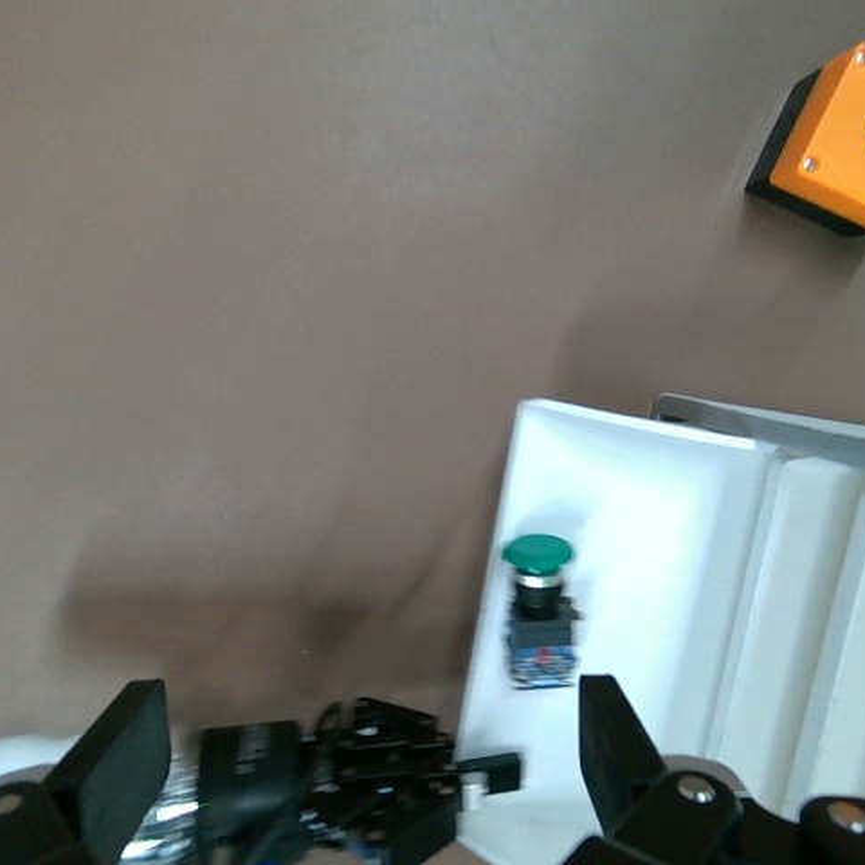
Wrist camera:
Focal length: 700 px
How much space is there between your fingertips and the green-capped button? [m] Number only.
0.246

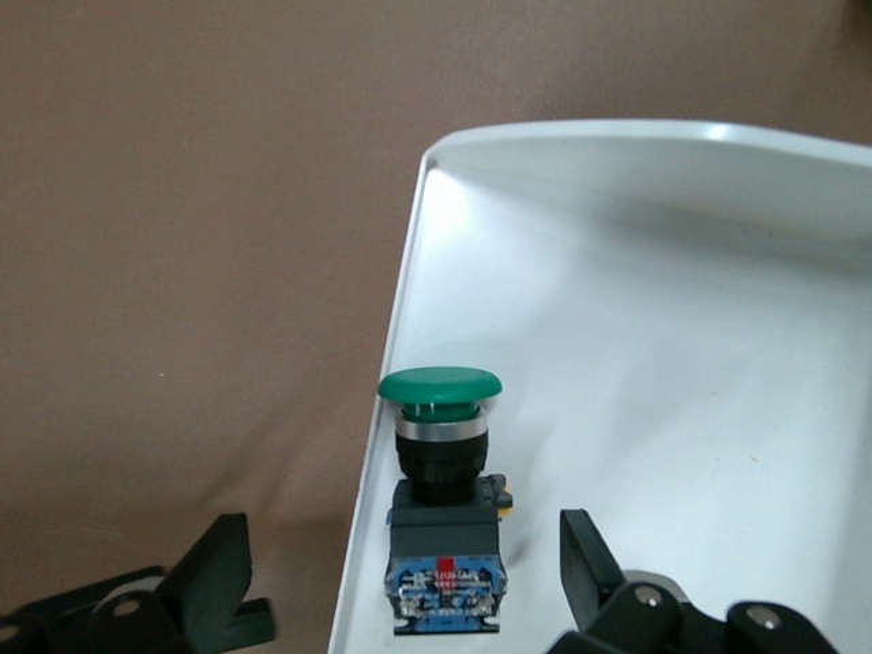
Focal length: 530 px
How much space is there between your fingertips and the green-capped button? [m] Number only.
0.041

